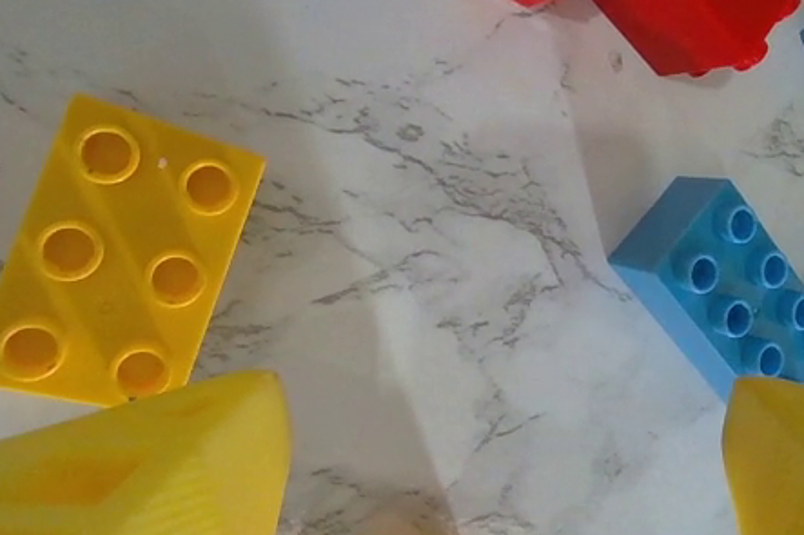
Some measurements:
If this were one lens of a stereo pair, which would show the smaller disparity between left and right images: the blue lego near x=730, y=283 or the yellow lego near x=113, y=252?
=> the blue lego
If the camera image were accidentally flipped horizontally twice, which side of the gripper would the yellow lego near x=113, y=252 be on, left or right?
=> left
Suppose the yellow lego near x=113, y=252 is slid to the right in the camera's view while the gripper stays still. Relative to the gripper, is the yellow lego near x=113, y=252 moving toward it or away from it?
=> toward it
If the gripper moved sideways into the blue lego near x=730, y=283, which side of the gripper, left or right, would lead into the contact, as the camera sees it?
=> right
